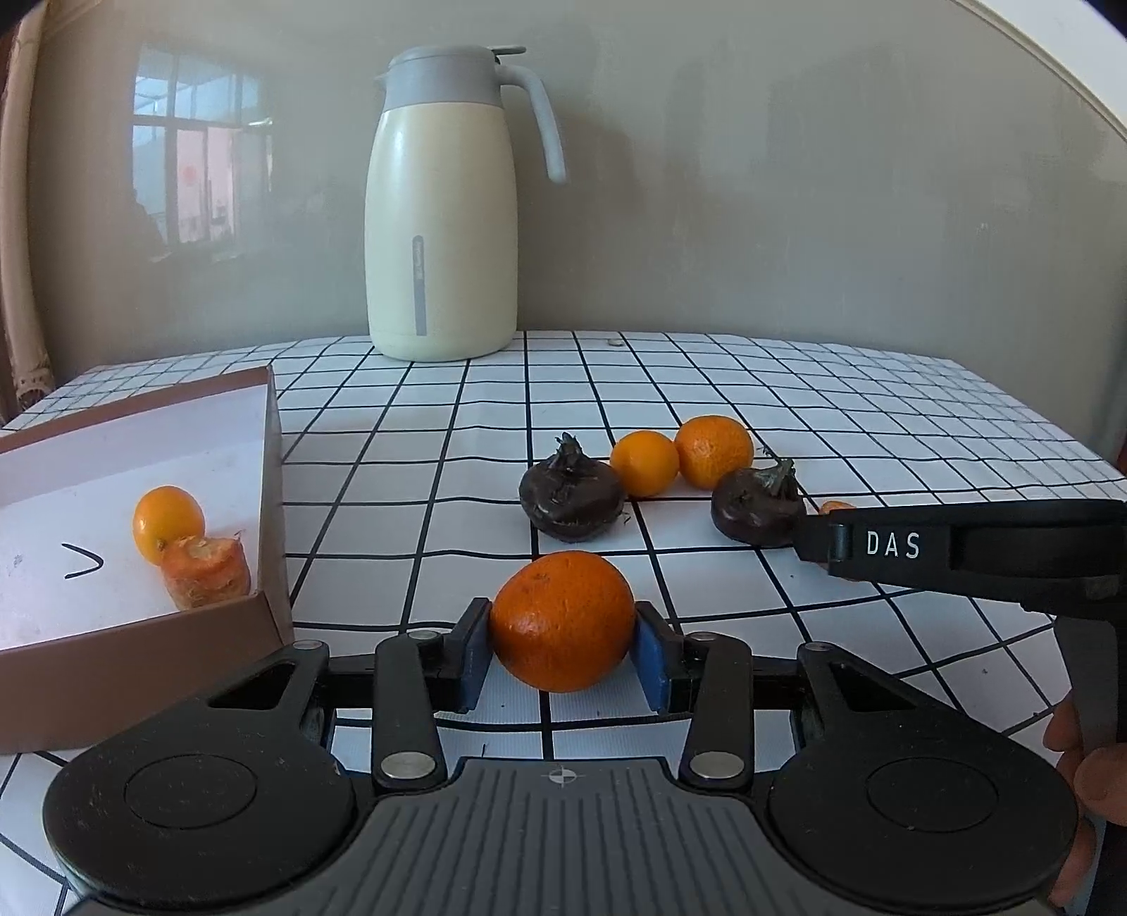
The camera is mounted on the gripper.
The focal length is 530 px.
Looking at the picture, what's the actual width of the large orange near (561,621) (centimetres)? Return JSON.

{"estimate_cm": 3.9}

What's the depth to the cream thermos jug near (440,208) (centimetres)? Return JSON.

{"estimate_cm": 35.4}

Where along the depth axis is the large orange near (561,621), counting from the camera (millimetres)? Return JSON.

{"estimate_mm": 125}

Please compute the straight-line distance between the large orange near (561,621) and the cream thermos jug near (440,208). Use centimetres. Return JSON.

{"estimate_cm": 34.7}

